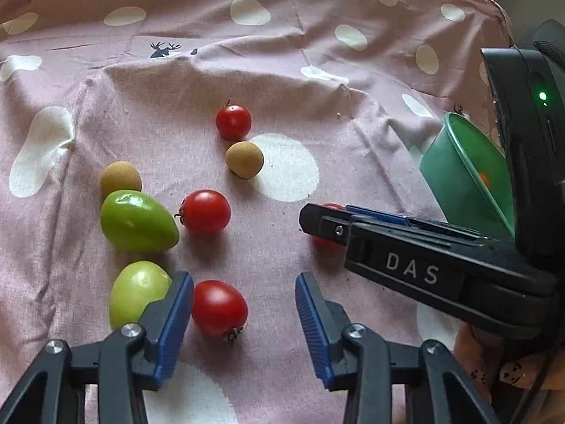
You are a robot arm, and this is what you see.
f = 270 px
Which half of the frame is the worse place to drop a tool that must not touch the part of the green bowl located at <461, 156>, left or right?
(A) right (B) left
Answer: A
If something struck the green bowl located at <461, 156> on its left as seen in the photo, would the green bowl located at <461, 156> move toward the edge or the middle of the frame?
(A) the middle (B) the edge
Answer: B
